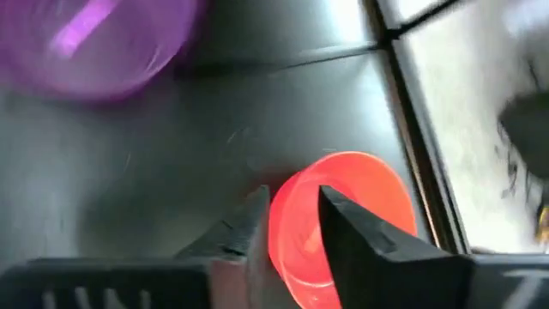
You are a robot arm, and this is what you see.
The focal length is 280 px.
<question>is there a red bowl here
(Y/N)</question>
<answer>Y.</answer>
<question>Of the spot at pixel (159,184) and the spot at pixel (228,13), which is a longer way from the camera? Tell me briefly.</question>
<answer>That's the spot at pixel (228,13).</answer>
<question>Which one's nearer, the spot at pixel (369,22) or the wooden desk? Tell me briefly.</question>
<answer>I can't find the wooden desk in this picture.</answer>
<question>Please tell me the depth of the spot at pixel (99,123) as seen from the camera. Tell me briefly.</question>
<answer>I'd estimate 174 mm.</answer>
